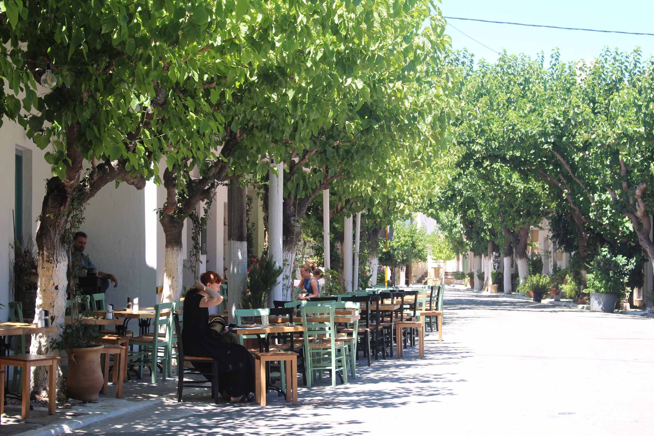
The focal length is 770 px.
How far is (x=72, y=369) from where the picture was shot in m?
8.77

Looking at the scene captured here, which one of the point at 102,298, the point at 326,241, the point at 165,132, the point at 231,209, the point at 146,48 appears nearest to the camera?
the point at 146,48

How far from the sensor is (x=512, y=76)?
33281mm

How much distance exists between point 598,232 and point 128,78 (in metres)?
28.5

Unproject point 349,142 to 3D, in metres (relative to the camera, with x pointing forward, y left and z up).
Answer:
(14.73, -0.42, 1.43)

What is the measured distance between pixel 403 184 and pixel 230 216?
6566 millimetres

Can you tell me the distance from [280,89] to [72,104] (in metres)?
3.17

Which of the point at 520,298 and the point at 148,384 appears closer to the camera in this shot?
the point at 148,384

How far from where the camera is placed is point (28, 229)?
1355 cm

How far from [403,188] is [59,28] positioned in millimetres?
14611

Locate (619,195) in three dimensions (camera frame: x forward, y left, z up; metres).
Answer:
(28.28, -10.70, 0.81)

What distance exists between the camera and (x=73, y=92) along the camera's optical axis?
7.84 meters

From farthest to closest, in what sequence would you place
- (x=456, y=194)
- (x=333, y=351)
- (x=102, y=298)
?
(x=456, y=194), (x=102, y=298), (x=333, y=351)

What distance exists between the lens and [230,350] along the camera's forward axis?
30.5 ft

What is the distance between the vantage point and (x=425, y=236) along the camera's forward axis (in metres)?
58.8

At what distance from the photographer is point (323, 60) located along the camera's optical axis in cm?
896

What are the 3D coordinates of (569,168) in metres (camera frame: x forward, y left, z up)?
(30.75, -9.64, 1.98)

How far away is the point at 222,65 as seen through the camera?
8.49 metres

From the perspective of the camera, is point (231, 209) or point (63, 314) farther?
point (231, 209)

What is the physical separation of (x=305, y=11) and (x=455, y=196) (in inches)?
1403

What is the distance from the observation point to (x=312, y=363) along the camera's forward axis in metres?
11.2

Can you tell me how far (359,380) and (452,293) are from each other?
44096 mm

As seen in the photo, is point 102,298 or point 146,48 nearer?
point 146,48
